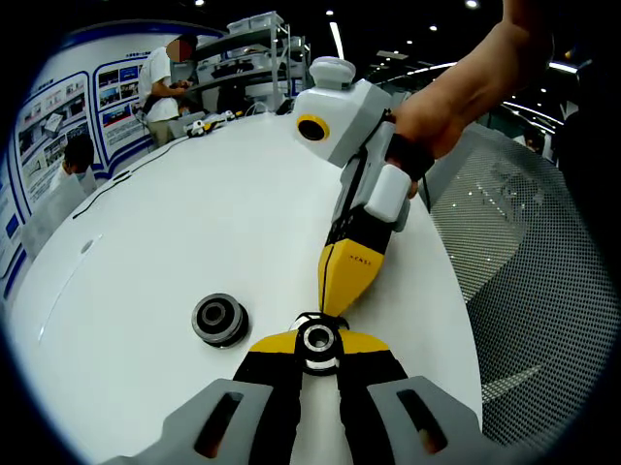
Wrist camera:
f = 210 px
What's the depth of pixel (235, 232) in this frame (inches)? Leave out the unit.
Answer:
9.2
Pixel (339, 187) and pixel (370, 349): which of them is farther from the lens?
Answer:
pixel (339, 187)
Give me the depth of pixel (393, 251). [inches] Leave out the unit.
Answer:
8.0
